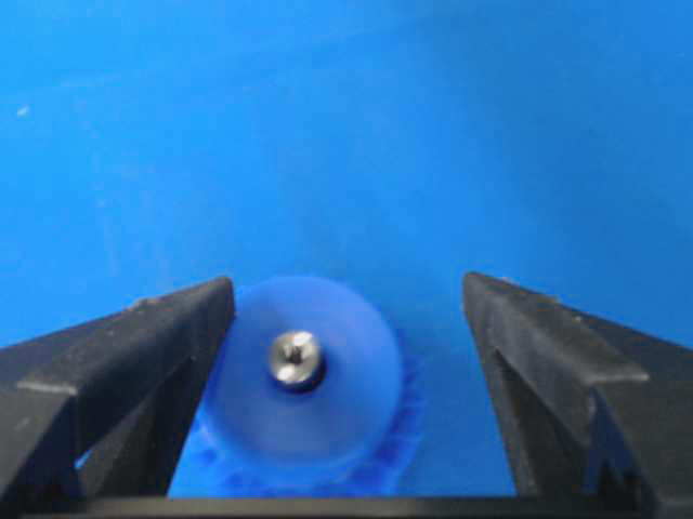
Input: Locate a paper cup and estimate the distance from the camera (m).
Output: I can't spot any paper cup.
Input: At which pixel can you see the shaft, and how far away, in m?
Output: (295, 360), 0.156 m
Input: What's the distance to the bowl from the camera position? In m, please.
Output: No bowl in view, so I can't say.
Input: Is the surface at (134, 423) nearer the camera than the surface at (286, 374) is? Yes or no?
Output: yes
